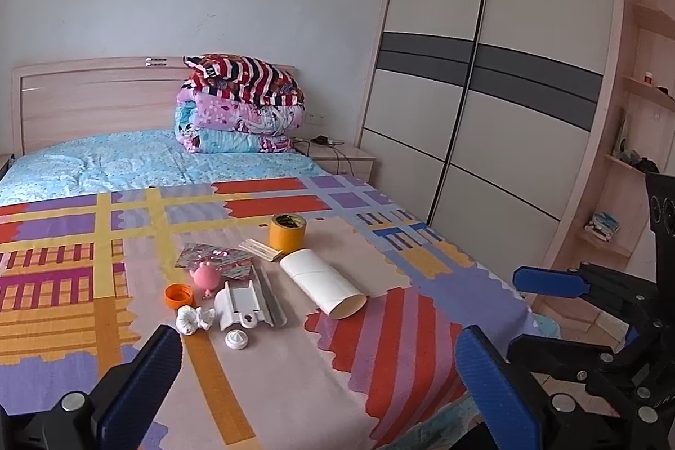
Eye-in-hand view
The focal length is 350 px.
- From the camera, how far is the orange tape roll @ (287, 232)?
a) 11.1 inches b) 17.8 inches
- b)
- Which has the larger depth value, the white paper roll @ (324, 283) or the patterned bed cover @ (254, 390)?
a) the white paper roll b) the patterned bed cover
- a)
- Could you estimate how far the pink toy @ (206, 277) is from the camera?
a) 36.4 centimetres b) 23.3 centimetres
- a)
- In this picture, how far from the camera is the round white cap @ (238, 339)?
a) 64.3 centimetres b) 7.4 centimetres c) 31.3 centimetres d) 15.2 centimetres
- c)
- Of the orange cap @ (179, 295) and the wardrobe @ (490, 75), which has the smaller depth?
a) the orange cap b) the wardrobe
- a)
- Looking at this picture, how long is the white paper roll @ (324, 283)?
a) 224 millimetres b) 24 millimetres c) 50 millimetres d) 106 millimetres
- d)
